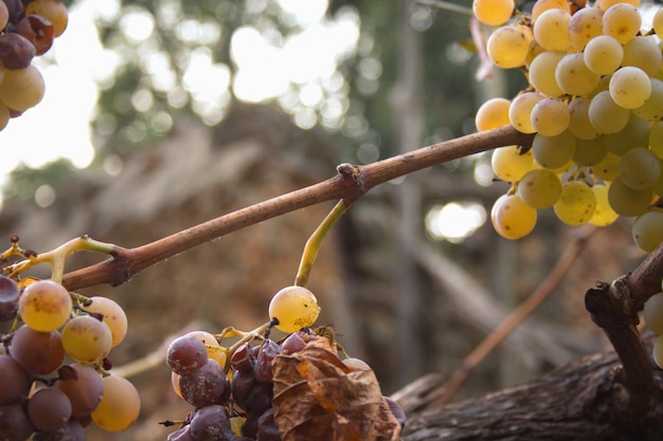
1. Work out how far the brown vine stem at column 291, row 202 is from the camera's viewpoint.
29cm, roughly.
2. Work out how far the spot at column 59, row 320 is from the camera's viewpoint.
26cm, roughly.
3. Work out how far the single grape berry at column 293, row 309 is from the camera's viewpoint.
29cm, roughly.
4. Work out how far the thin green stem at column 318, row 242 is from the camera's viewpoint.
31cm, roughly.
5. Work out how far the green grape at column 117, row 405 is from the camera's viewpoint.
27cm, roughly.
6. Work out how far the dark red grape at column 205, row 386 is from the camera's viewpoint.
28cm, roughly.
